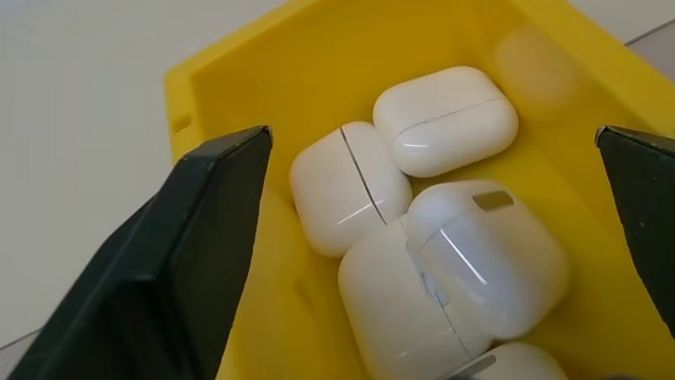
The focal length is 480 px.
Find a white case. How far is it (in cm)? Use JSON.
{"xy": [446, 119], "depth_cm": 16.7}
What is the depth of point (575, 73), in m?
0.117
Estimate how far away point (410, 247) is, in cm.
15.4
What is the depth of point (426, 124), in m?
0.168
